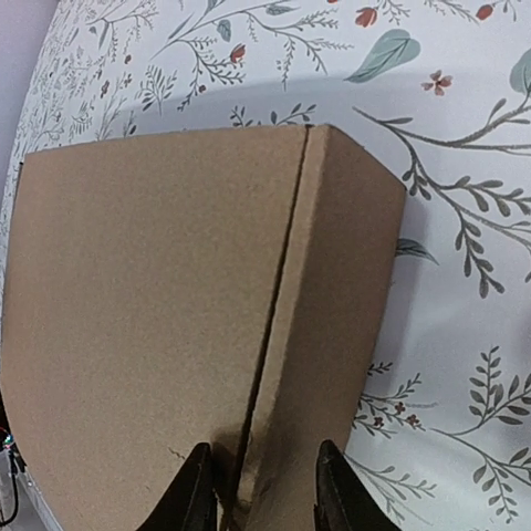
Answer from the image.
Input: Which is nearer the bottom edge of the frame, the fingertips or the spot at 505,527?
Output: The spot at 505,527
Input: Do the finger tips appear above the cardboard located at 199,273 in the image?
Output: No
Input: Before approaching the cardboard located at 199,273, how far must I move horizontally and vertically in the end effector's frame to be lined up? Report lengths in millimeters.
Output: Left 17mm, up 42mm
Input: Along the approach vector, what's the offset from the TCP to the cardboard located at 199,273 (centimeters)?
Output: 2.8cm
